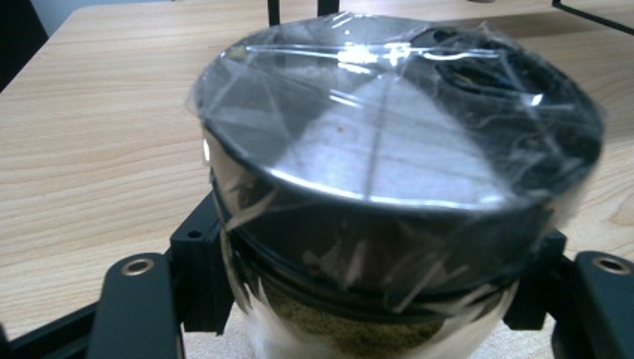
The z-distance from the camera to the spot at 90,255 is 16.1cm.
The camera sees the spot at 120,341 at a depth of 5.0cm.
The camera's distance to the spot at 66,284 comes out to 14.8cm.
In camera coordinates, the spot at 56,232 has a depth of 17.0cm.
